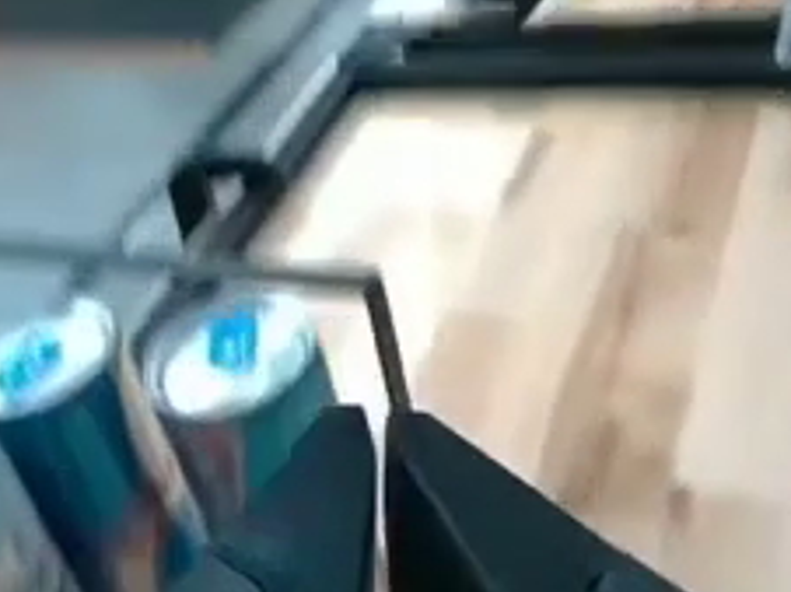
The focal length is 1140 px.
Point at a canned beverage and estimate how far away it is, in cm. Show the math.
Pixel: (236, 366)
Edges: (168, 438), (323, 365)
Size in pixels = sqrt((323 - 168)**2 + (438 - 365)**2) = 171 px
True size ~ 4.9 cm
Distance from the camera = focal length * true size / size in pixels = 1140 * 4.9 / 171 = 32.7 cm
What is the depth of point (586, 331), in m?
0.568
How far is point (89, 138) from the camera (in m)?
2.815
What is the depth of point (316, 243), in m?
0.688
